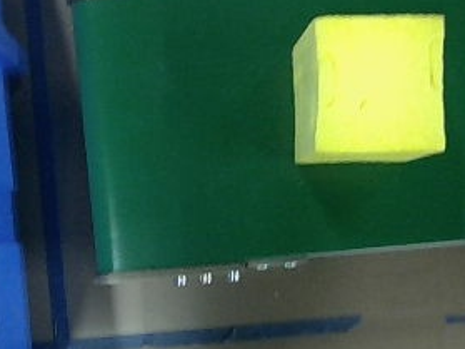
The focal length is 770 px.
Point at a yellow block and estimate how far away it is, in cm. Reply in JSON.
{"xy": [369, 72], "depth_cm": 35.0}
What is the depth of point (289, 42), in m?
0.40
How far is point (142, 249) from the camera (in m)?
0.40
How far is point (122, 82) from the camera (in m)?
0.40
